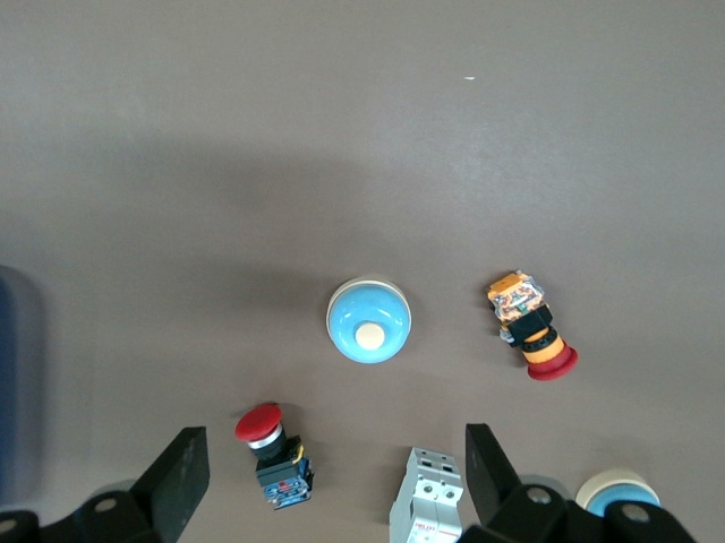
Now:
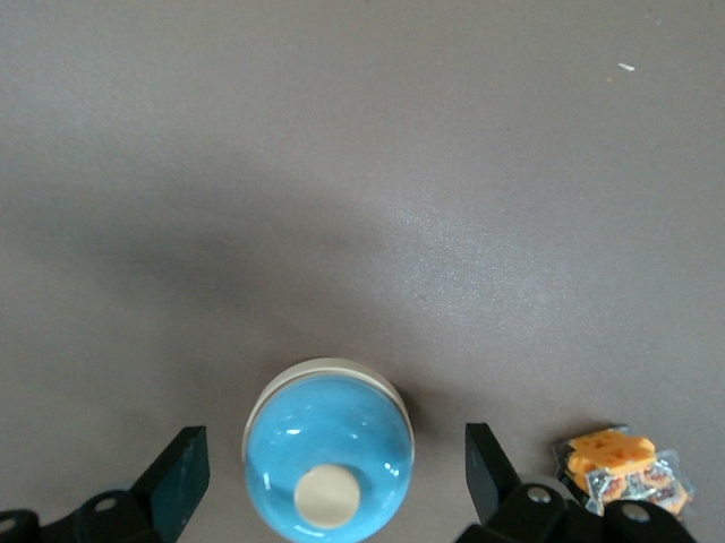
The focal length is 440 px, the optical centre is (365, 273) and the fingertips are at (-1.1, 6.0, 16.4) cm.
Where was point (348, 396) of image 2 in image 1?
[371, 292]
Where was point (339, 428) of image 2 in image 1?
[369, 307]
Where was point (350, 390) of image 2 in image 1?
[371, 289]
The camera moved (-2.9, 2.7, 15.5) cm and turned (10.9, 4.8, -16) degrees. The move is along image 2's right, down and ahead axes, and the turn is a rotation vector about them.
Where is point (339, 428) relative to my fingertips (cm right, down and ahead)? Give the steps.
In image 1: (369, 307)
Lens distortion: small
With the camera's turn undone = (369, 307) rotated by (-10.9, -4.8, 16) degrees = (310, 387)
Disparity in y = 387 − 428 = -41 px
Pixels from centre = 387 − 273 = 114 px
Depth = (focal length × move down − pixels from centre × move ahead) / disparity = (440 × 2.7 − 114 × 15.5) / (-41) = (1188 − 1767) / (-41) = -579 / (-41) = 14.1 cm
Right of the camera = (x − centre x) × depth / focal length = (339 − 365) × 14.1 / 440 = -0.8 cm
Down from the camera = (y − centre y) × depth / focal length = (428 − 273) × 14.1 / 440 = 5.0 cm
From the fingertips = (right, down, depth) − fingertips = (-0.8, 5.0, 14.1) − (-1.1, 6.0, 16.4) = (0.3, -1.0, -2.3) cm
Would the fingertips close on that exact spot? maybe
